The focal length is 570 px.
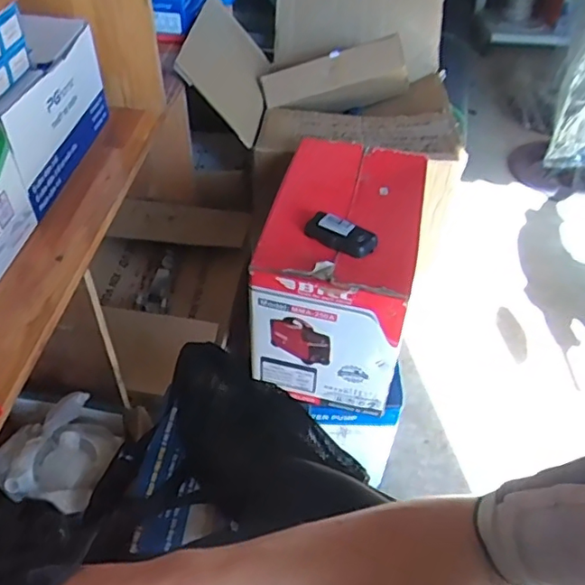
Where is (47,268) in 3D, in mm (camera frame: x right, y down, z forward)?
(-291, -28, 677)

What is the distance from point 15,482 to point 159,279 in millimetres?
496

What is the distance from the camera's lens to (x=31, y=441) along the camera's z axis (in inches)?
29.76

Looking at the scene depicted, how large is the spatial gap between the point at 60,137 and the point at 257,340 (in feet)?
1.323

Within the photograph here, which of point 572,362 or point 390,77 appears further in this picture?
point 572,362

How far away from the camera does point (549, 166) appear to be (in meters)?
1.864

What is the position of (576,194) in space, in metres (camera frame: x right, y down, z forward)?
(0.928, -0.320, 1.863)

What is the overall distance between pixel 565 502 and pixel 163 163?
38.20 inches

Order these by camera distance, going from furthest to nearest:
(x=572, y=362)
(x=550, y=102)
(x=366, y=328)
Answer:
(x=550, y=102) → (x=572, y=362) → (x=366, y=328)

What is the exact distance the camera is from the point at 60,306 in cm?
61.9

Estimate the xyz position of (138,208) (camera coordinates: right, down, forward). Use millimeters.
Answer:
(-313, -172, 1160)

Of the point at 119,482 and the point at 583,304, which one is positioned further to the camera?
the point at 583,304

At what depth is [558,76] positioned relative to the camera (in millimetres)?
2226

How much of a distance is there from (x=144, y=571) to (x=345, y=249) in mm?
578

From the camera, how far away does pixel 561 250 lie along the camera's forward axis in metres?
1.789

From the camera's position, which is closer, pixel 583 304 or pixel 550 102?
pixel 583 304

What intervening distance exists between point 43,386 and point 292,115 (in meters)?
0.739

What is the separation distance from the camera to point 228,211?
1199 millimetres

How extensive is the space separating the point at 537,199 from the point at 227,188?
48.25 inches

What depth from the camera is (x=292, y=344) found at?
2.860 feet

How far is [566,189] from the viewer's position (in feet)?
6.125

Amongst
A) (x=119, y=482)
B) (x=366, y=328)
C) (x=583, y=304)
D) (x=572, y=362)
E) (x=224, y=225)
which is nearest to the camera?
(x=119, y=482)

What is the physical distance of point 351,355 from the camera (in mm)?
858
